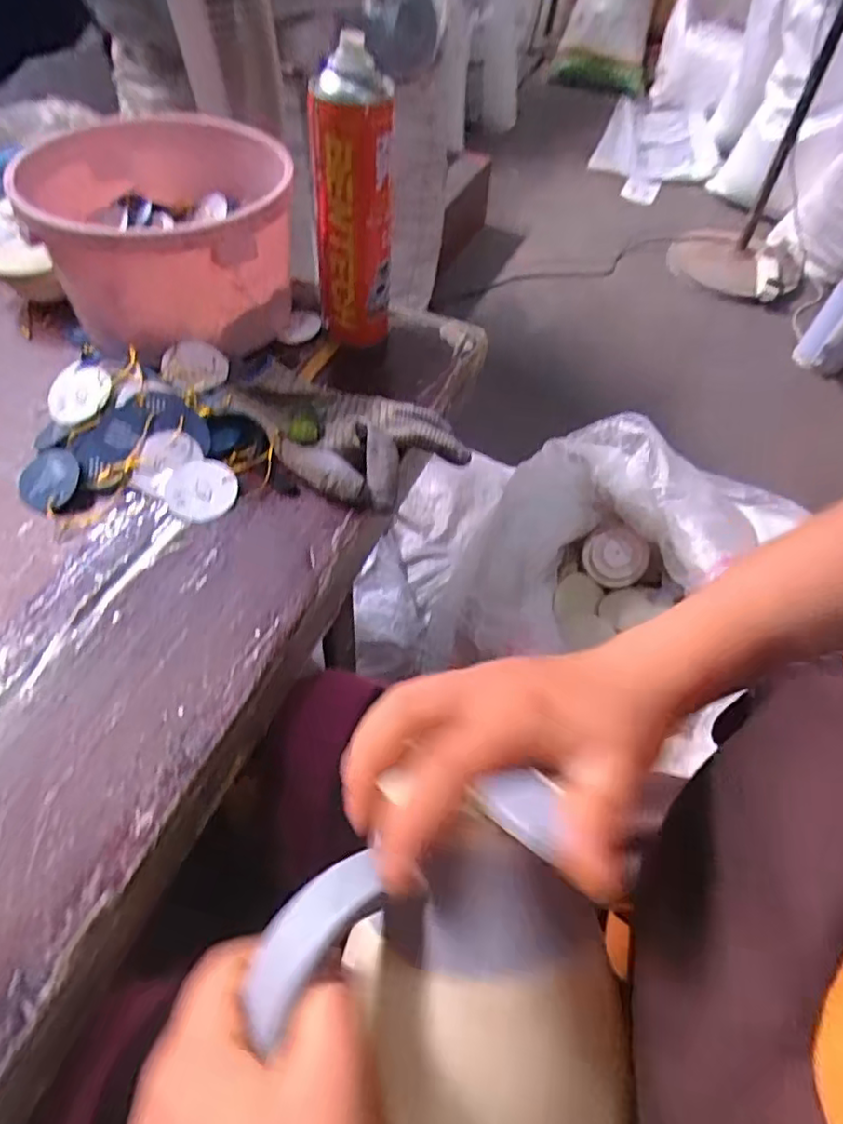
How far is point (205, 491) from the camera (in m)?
0.478
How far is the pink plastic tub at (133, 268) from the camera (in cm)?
56.8
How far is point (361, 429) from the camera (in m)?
0.502
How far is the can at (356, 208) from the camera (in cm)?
53.0
